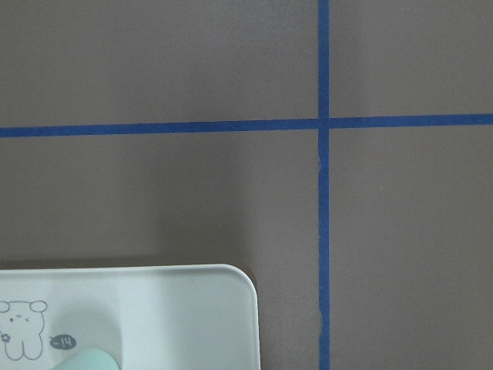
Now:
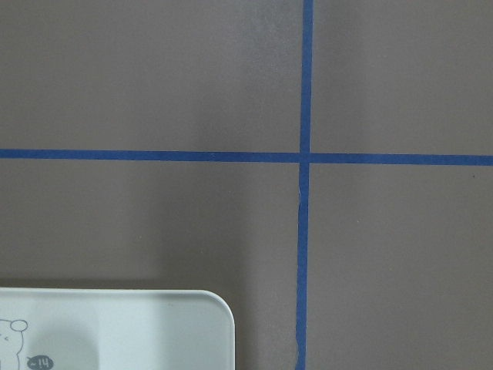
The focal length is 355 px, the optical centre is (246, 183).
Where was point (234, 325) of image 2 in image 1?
[256, 297]
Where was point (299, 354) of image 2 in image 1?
[322, 323]
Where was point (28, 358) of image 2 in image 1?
[51, 338]
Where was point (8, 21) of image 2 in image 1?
out of view
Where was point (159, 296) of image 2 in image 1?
[178, 271]
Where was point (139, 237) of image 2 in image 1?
[154, 213]
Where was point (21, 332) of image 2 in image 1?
[41, 313]
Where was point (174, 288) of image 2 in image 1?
[193, 263]
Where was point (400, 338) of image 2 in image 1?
[425, 304]
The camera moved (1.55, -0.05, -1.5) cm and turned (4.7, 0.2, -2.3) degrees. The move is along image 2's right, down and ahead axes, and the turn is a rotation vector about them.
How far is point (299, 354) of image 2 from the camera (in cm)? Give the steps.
In image 1: (322, 323)
Lens distortion: small
Corrected for the turn = (322, 323) rotated by (-4.7, -0.2, 2.3) degrees = (317, 361)
Shift in x = 317 - 299 = 18 px
Pixels from centre = 317 - 246 = 71 px
Depth = (focal length * move right - pixels from centre * move ahead) / shift = (355 * 1.55 - 71 * (-1.5)) / 18 = (550.25 - (-106.5)) / 18 = 656.75 / 18 = 36.5 cm
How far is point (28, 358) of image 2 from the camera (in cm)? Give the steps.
In image 1: (51, 338)
Lens distortion: small
Corrected for the turn = (51, 338) rotated by (-4.7, -0.2, 2.3) degrees = (35, 366)
Shift in y = 366 - 358 = 8 px, too small to triangulate
Depth ≈ 36.9 cm
